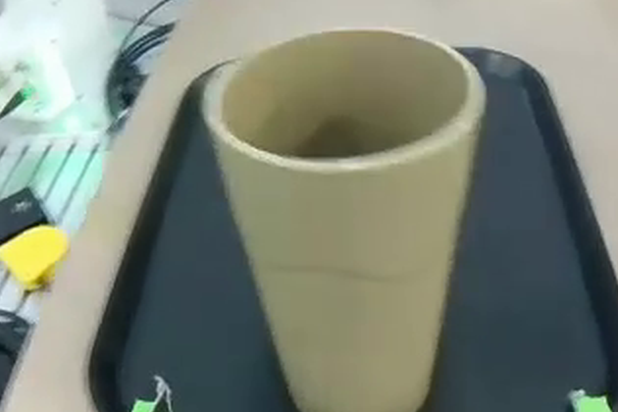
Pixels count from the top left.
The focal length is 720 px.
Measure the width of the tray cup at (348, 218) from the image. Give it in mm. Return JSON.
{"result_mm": 76}
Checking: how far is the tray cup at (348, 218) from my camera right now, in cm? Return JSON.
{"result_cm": 20.7}
